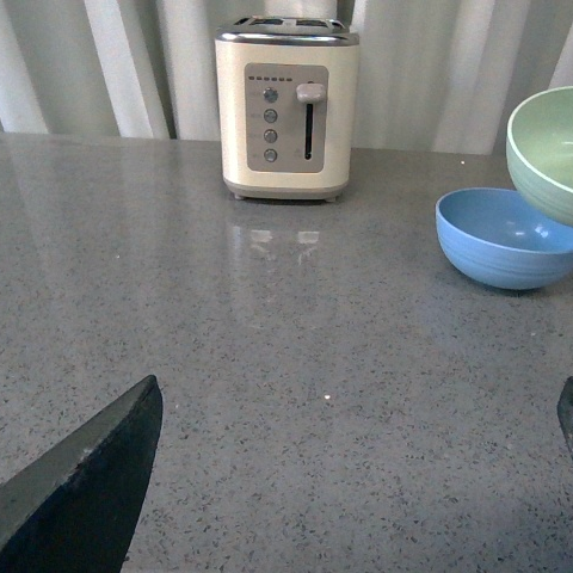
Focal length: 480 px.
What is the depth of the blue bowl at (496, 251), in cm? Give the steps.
Actual size: about 12.4 cm
Edge pixels: (436, 204), (568, 274)
Apparent size = sqrt((568 - 436)^2 + (274 - 204)^2) = 149 px
Depth = focal length * actual size / apparent size = 480 * 12.4 / 149 = 39.9 cm
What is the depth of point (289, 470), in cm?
25.5
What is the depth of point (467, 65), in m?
0.70
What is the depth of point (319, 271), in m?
0.44
